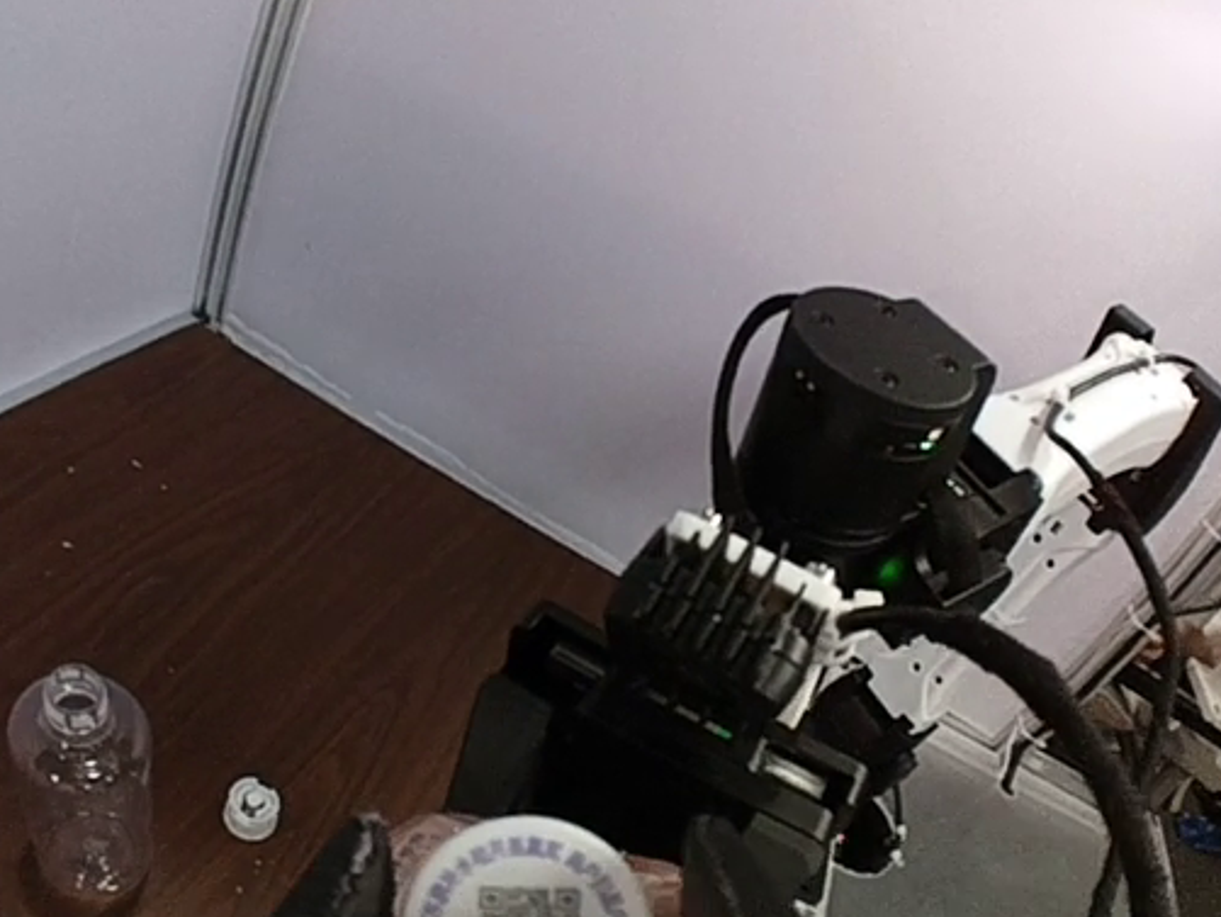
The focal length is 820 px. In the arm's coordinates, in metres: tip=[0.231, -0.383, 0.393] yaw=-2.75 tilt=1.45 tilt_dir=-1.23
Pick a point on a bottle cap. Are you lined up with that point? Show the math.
Bottle cap: pixel (526, 898)
Spot straight below the gripper: (538, 855)
Offset right in the image ≈ -0.006 m
Offset up in the image ≈ -0.012 m
Image right, in the arm's axes = (cos(yaw), sin(yaw)) = (cos(-2.75), sin(-2.75)) = (-0.924, -0.382)
Image up, in the arm's axes = (-sin(yaw), cos(yaw)) = (0.382, -0.924)
Move = offset right * image right + offset up * image up = -0.006 * (-0.924, -0.382) + (-0.012) * (0.382, -0.924) = (0.001, 0.013) m
Goal = tip + move = (0.231, -0.383) + (0.001, 0.013) = (0.232, -0.370) m
Length of the move = sqrt(0.001^2 + 0.013^2) = 0.013 m
Lined up (within 0.02 m)? 0.013 < 0.02, so yes
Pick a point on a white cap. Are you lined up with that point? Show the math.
White cap: pixel (251, 813)
Spot straight below the gripper: (538, 855)
Offset right in the image ≈ -0.041 m
Offset up in the image ≈ 0.193 m
Image right, in the arm's axes = (cos(yaw), sin(yaw)) = (cos(-2.75), sin(-2.75)) = (-0.924, -0.382)
Image up, in the arm's axes = (-sin(yaw), cos(yaw)) = (0.382, -0.924)
Move = offset right * image right + offset up * image up = -0.041 * (-0.924, -0.382) + 0.193 * (0.382, -0.924) = (0.112, -0.163) m
Goal = tip + move = (0.231, -0.383) + (0.112, -0.163) = (0.343, -0.546) m
Length of the move = sqrt(0.112^2 + (-0.163)^2) = 0.198 m
Lined up (within 0.02 m)? 0.198 >= 0.02, so no
